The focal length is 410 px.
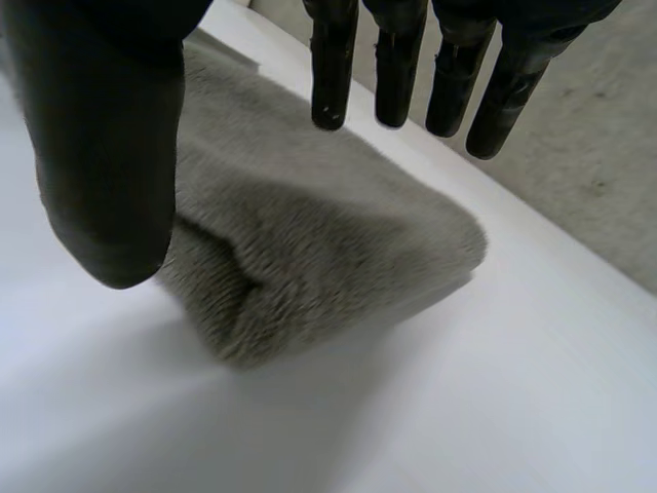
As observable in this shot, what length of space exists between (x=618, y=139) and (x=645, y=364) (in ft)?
0.96

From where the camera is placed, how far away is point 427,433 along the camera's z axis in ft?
0.81

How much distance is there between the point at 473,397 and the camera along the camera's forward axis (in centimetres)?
28.4

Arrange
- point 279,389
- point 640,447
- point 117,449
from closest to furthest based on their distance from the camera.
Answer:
point 117,449, point 279,389, point 640,447

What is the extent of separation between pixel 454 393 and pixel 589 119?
0.46 metres

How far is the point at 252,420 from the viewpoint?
0.21 meters

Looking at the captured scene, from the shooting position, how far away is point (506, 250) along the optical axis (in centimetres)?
47.2

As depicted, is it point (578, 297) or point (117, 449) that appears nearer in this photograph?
point (117, 449)

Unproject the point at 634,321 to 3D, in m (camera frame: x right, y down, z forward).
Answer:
(0.354, 0.090, 0.457)

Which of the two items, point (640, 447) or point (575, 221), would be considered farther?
point (575, 221)

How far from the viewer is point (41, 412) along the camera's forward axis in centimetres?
17.9

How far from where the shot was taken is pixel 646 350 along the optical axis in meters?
0.42

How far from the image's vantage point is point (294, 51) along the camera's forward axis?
0.75 metres

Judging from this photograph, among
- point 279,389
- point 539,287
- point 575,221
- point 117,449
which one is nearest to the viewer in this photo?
point 117,449

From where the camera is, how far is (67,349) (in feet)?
0.66

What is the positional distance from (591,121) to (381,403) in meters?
0.51

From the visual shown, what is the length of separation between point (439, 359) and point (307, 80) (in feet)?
1.69

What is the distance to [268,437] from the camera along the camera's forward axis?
0.21 m

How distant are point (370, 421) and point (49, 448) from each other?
6.31 inches

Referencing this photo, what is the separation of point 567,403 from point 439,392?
0.411 ft

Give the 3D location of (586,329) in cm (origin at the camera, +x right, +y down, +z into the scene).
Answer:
(26.8, 8.8, 41.1)

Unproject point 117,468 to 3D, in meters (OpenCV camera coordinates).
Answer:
(-0.090, 0.098, 0.174)

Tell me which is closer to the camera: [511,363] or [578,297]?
[511,363]
